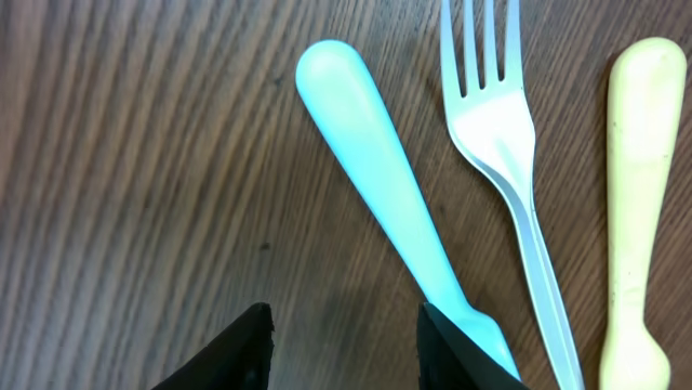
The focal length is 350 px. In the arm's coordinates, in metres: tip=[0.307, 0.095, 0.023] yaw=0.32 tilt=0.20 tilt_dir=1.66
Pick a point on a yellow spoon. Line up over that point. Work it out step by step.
Yellow spoon: pixel (650, 68)
Going straight down, the gripper lands at: (339, 259)
Gap right in the picture ≈ 0.103 m
Gap up in the picture ≈ 0.069 m
Picture right, in the arm's axes = (cos(yaw), sin(yaw)) = (cos(0.32), sin(0.32)) = (0.949, 0.315)
Picture up, in the arm's axes = (-sin(yaw), cos(yaw)) = (-0.315, 0.949)
Move = gap right * picture right + gap up * picture up = 0.103 * (0.949, 0.315) + 0.069 * (-0.315, 0.949) = (0.076, 0.098) m
Target = tip + move = (0.307, 0.095) + (0.076, 0.098) = (0.383, 0.193) m
Distance to move = sqrt(0.076^2 + 0.098^2) = 0.124 m
Already lined up (within 0.02 m)? 0.124 >= 0.02, so no
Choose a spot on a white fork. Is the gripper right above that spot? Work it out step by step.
White fork: pixel (489, 115)
Going straight down, the gripper lands at: (339, 259)
Gap right in the picture ≈ 0.050 m
Gap up in the picture ≈ 0.053 m
Picture right, in the arm's axes = (cos(yaw), sin(yaw)) = (cos(0.32), sin(0.32)) = (0.949, 0.315)
Picture up, in the arm's axes = (-sin(yaw), cos(yaw)) = (-0.315, 0.949)
Move = gap right * picture right + gap up * picture up = 0.050 * (0.949, 0.315) + 0.053 * (-0.315, 0.949) = (0.031, 0.066) m
Target = tip + move = (0.307, 0.095) + (0.031, 0.066) = (0.338, 0.161) m
Distance to move = sqrt(0.031^2 + 0.066^2) = 0.073 m
Lined up (within 0.02 m)? 0.073 >= 0.02, so no
